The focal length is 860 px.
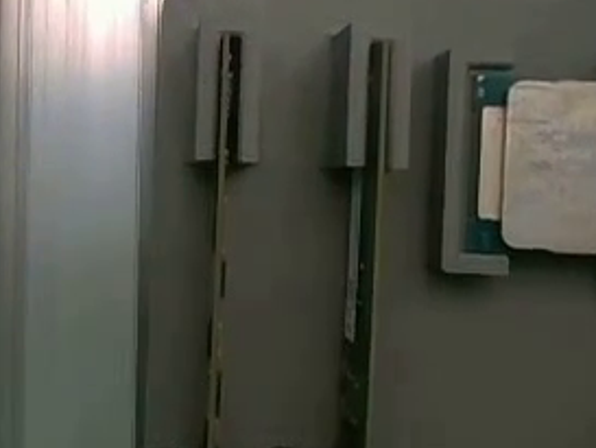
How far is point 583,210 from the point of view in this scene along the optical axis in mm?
230

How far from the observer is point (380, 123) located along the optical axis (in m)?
0.21

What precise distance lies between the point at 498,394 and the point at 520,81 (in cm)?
8.3

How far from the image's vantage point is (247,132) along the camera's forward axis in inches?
8.15

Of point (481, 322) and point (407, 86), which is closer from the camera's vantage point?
point (407, 86)

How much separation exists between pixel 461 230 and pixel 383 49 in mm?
53

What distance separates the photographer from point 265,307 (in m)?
0.23

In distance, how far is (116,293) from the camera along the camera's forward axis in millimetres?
229

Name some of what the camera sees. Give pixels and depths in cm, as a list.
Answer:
- grey holder (516, 392): 24.3 cm
- ram (221, 304): 22.5 cm
- processor chip (583, 164): 22.9 cm

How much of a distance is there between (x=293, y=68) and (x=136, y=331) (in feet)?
0.27

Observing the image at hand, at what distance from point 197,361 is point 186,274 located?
23mm

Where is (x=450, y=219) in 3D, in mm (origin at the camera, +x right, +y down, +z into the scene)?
(38, -1, 228)

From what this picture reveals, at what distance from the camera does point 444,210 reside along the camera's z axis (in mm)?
227

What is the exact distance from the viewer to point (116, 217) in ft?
0.75

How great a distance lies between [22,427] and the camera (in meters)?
0.23

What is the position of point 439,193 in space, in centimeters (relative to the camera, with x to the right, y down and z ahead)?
(3.6, -0.8, 23.0)
